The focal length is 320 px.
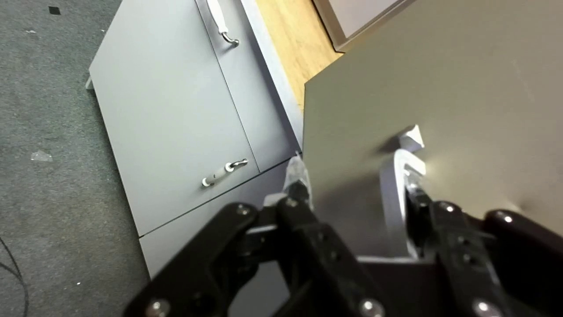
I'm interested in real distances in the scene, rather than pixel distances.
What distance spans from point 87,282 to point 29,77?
0.731m

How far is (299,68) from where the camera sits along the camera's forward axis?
0.579m

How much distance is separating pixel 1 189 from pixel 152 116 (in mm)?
516

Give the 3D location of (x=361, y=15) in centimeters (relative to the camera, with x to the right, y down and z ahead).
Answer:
(15.2, -28.1, 63.8)

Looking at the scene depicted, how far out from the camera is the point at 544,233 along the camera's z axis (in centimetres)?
10.8

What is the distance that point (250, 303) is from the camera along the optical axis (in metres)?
0.708

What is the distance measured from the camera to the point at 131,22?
0.906m

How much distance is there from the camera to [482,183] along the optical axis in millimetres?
135

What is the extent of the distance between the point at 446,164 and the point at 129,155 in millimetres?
1071

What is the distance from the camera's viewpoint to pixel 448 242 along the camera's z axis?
0.313 feet

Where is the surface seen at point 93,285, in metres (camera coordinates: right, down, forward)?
(-0.599, 0.402, 1.016)

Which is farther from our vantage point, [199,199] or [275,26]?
[199,199]

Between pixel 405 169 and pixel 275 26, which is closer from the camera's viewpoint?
pixel 405 169

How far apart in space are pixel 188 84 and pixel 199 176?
0.718 ft

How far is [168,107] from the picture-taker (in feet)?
2.731

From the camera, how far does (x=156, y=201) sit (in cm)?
96.8

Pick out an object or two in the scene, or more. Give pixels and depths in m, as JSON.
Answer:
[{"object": "metal handle", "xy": [394, 197], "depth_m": 0.138}]

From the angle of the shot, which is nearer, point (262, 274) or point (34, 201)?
point (262, 274)
